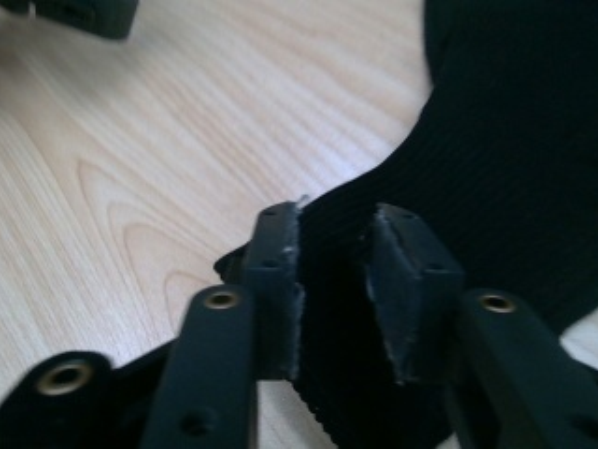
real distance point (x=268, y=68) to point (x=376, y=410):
161 millimetres.
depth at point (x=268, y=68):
198 millimetres.
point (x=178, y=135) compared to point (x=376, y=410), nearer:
Point (x=376, y=410).
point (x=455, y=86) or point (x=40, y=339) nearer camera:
Point (x=40, y=339).
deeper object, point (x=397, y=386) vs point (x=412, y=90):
Point (x=412, y=90).
